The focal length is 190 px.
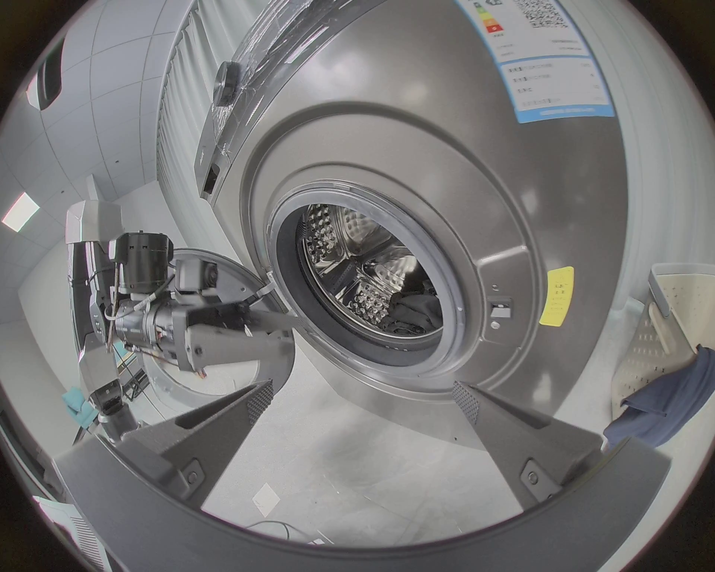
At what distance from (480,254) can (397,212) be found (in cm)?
7.5

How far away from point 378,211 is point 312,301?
29.1 cm

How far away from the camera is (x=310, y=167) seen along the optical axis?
0.18m

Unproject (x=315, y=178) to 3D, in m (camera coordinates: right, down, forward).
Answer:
(-0.044, -0.111, 0.182)

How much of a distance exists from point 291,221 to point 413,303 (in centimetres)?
29.9

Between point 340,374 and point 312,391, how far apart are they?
1.215 feet

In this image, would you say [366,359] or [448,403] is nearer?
[448,403]

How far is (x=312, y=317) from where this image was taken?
0.40m

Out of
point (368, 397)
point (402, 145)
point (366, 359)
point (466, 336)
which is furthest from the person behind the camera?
point (368, 397)

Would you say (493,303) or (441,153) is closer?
(441,153)

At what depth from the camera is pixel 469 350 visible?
0.632 ft

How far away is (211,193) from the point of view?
0.32 meters

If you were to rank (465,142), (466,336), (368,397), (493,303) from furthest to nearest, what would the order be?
(368,397), (466,336), (493,303), (465,142)

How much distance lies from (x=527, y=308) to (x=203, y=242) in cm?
301.4

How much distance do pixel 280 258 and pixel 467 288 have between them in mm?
289

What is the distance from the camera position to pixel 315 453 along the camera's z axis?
0.49 m

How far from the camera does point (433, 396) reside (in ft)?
0.94

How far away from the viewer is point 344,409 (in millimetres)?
611

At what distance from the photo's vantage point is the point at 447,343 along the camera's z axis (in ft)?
0.67

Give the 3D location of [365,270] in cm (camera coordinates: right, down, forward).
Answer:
(2.6, -5.1, 65.4)

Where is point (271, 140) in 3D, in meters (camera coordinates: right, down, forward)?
(-0.096, -0.161, 0.171)

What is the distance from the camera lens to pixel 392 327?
0.43 meters

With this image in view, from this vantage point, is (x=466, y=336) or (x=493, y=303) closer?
(x=493, y=303)
